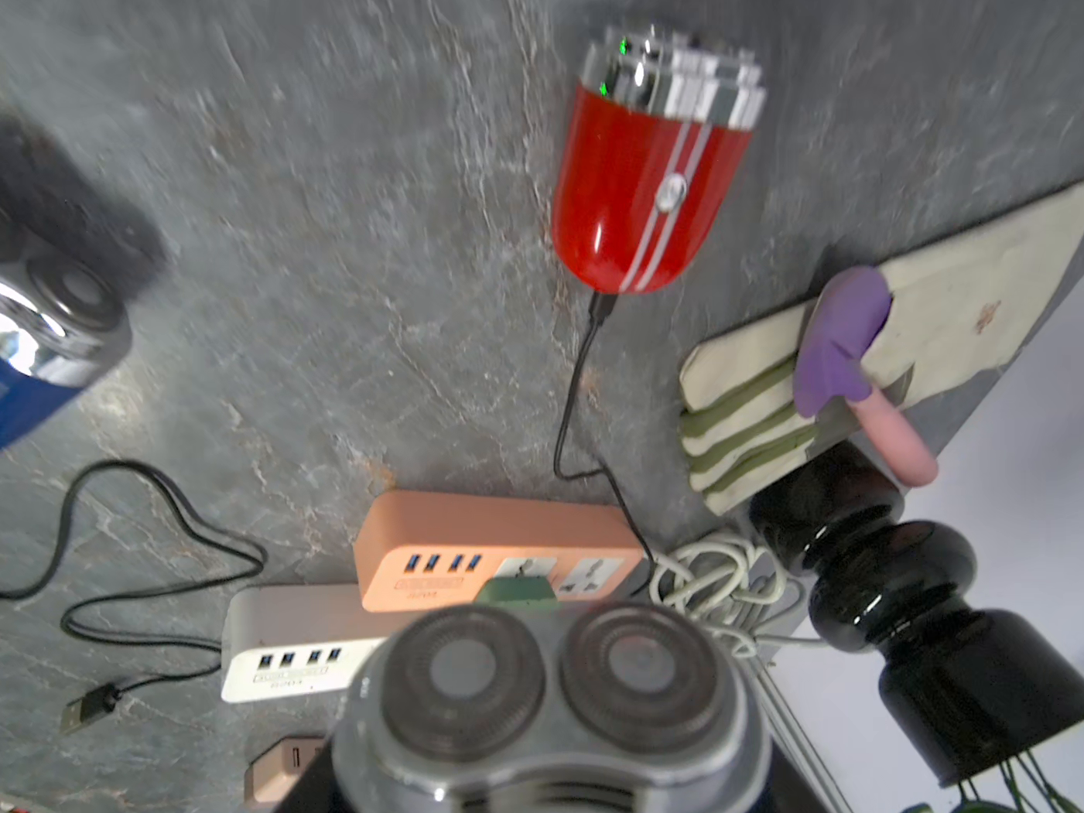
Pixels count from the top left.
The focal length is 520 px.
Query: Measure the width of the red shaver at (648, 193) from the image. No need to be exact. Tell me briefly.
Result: About 5 centimetres across.
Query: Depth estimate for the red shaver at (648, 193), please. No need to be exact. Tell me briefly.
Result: It's roughly 15 centimetres from the lens.
